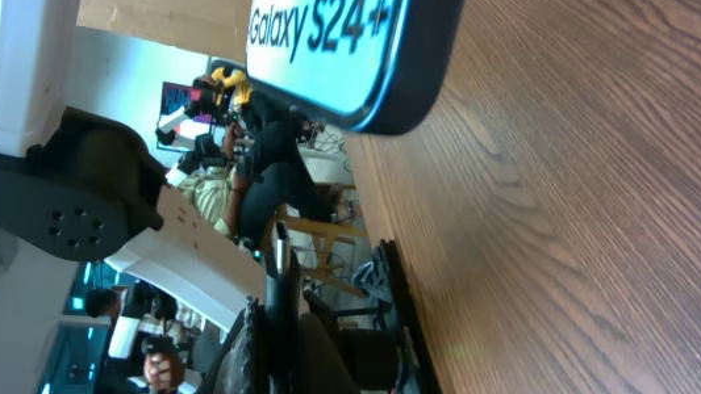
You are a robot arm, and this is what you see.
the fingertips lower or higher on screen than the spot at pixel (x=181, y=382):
higher
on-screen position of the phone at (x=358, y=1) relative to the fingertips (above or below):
above
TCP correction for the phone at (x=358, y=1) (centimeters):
0.9 right; 6.9 up
